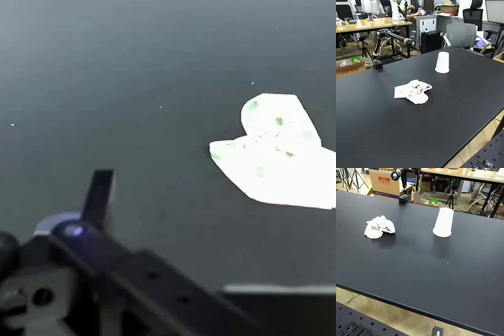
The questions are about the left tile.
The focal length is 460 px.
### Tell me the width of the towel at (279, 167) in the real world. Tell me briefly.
122 millimetres or so.

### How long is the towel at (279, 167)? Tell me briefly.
close to 177 millimetres

